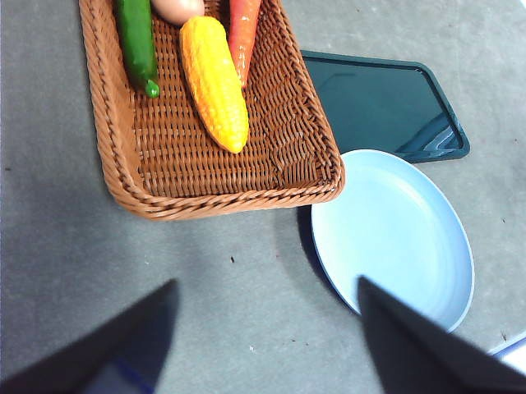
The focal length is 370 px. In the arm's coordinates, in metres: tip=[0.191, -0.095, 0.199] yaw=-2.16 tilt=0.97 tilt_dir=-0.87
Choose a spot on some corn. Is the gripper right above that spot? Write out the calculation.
Corn: at (214, 82)
Going straight down, the gripper lands at: (173, 365)
Error right in the image ≈ -0.005 m (measured in the arm's xy plane; from this camera angle, the point appears right of the landing spot)
Error up in the image ≈ 0.217 m
Image right, in the arm's axes = (cos(yaw), sin(yaw)) = (cos(-2.16), sin(-2.16)) = (-0.556, -0.831)
Image up, in the arm's axes = (-sin(yaw), cos(yaw)) = (0.831, -0.556)
Move = error right * image right + error up * image up = -0.005 * (-0.556, -0.831) + 0.217 * (0.831, -0.556) = (0.183, -0.116) m
Goal = tip + move = (0.191, -0.095) + (0.183, -0.116) = (0.374, -0.211) m
Distance to move = sqrt(0.183^2 + (-0.116)^2) = 0.217 m
Lined up (within 0.02 m)? 0.217 >= 0.02, so no
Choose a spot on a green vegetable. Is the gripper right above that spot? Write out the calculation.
Green vegetable: at (136, 42)
Going straight down, the gripper lands at: (173, 365)
Error right in the image ≈ -0.075 m
Error up in the image ≈ 0.251 m
Image right, in the arm's axes = (cos(yaw), sin(yaw)) = (cos(-2.16), sin(-2.16)) = (-0.556, -0.831)
Image up, in the arm's axes = (-sin(yaw), cos(yaw)) = (0.831, -0.556)
Move = error right * image right + error up * image up = -0.075 * (-0.556, -0.831) + 0.251 * (0.831, -0.556) = (0.250, -0.077) m
Goal = tip + move = (0.191, -0.095) + (0.250, -0.077) = (0.441, -0.172) m
Distance to move = sqrt(0.250^2 + (-0.077)^2) = 0.262 m
Lined up (within 0.02 m)? 0.262 >= 0.02, so no
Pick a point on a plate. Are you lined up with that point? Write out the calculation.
Plate: at (394, 238)
Going straight down, the gripper lands at: (173, 365)
Error right in the image ≈ 0.220 m
Error up in the image ≈ 0.137 m
Image right, in the arm's axes = (cos(yaw), sin(yaw)) = (cos(-2.16), sin(-2.16)) = (-0.556, -0.831)
Image up, in the arm's axes = (-sin(yaw), cos(yaw)) = (0.831, -0.556)
Move = error right * image right + error up * image up = 0.220 * (-0.556, -0.831) + 0.137 * (0.831, -0.556) = (-0.008, -0.259) m
Goal = tip + move = (0.191, -0.095) + (-0.008, -0.259) = (0.183, -0.354) m
Distance to move = sqrt((-0.008)^2 + (-0.259)^2) = 0.259 m
Lined up (within 0.02 m)? 0.259 >= 0.02, so no
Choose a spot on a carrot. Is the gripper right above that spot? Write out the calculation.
Carrot: at (242, 34)
Going straight down, the gripper lands at: (173, 365)
Error right in the image ≈ 0.017 m
Error up in the image ≈ 0.298 m
Image right, in the arm's axes = (cos(yaw), sin(yaw)) = (cos(-2.16), sin(-2.16)) = (-0.556, -0.831)
Image up, in the arm's axes = (-sin(yaw), cos(yaw)) = (0.831, -0.556)
Move = error right * image right + error up * image up = 0.017 * (-0.556, -0.831) + 0.298 * (0.831, -0.556) = (0.238, -0.180) m
Goal = tip + move = (0.191, -0.095) + (0.238, -0.180) = (0.429, -0.275) m
Distance to move = sqrt(0.238^2 + (-0.180)^2) = 0.298 m
Lined up (within 0.02 m)? 0.298 >= 0.02, so no
